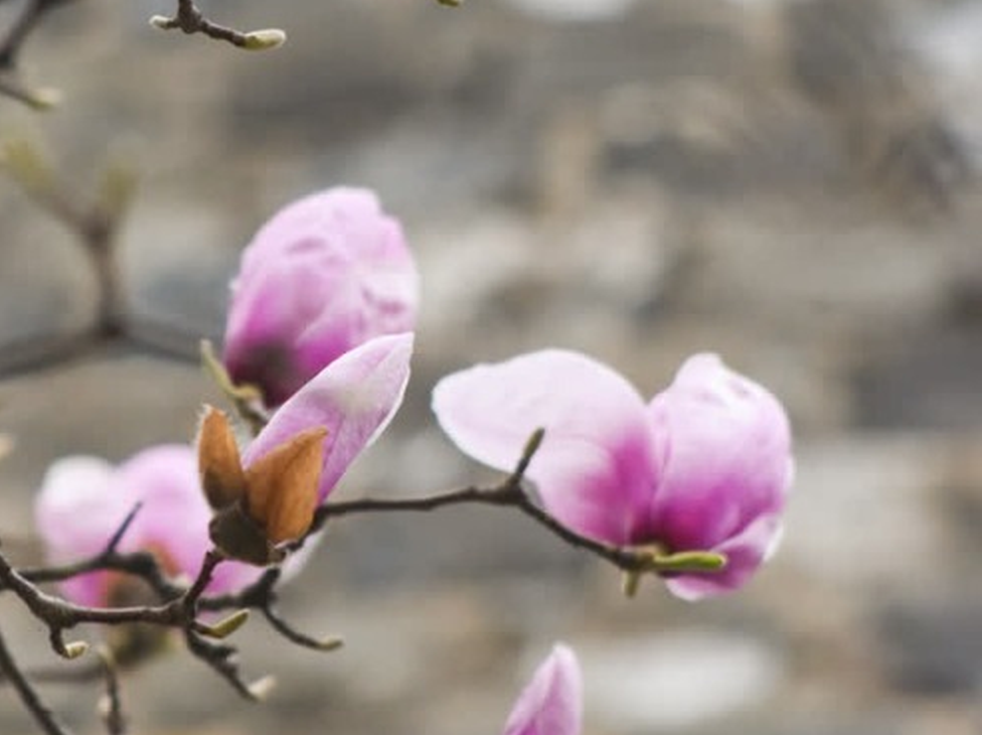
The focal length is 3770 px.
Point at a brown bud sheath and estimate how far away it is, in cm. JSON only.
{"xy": [287, 485], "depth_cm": 80.6}
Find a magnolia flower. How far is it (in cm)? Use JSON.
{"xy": [635, 455], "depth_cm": 88.3}
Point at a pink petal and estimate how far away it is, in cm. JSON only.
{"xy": [720, 471], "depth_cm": 87.6}
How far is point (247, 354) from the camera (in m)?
0.91
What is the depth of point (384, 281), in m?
0.90
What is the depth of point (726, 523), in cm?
88.0
